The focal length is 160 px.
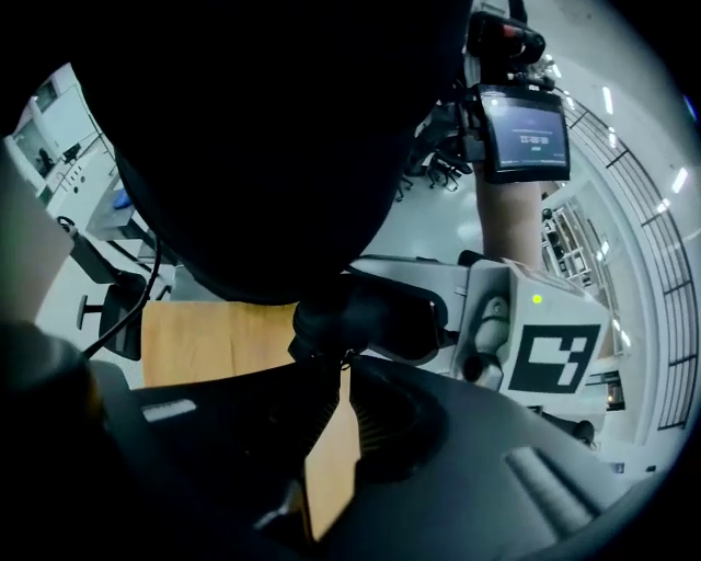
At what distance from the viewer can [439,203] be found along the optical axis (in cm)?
224.3

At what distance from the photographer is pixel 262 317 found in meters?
0.36

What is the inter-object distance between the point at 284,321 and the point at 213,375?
0.21 meters

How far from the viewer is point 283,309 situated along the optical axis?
1.235ft

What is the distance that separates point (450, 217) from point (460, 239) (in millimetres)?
373

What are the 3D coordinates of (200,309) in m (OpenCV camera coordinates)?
(-0.345, 0.082, 0.314)

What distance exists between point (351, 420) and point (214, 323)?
404 millimetres

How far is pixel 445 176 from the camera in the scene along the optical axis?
2549 millimetres

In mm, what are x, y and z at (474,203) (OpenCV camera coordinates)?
(2459, -1383, 2594)

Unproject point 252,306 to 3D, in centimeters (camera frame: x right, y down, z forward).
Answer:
(-22.3, 7.4, 35.6)

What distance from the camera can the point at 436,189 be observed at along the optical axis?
234.3 cm

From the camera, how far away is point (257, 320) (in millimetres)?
351

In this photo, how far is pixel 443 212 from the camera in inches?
86.46

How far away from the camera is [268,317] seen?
361 mm

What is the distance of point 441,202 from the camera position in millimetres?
2271
